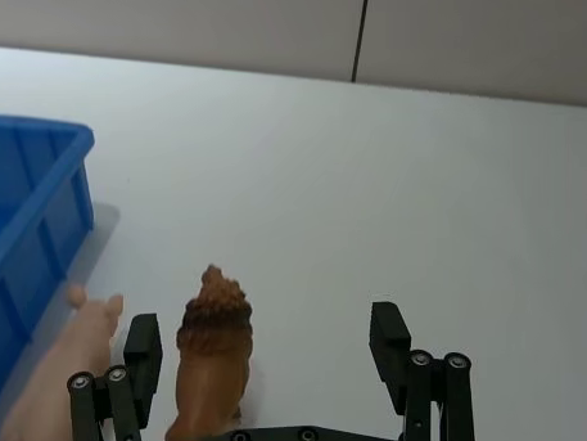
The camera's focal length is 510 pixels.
Where along the depth axis is the spot at (10, 275), counting from the camera? Give it in cm. Number only.
Answer:
24.0
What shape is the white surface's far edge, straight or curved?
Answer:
Straight
What distance separates the spot at (474, 58) from the desk at (420, 206)? Give it in cm. Number only.
Answer:
21.9
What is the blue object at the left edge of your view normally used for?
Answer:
Holding or storing things
Which is at a greater distance from the camera, the spot at (373, 367) or the desk at (420, 206)?
Answer:
desk at (420, 206)
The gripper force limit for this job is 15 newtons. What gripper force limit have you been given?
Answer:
My gripper force limit is 15 newtons.
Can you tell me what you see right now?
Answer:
I see a brown toy animal with a dark mane, a pinkish toy animal and part of a blue bin on a white surface, with my black gripper fingers in front.
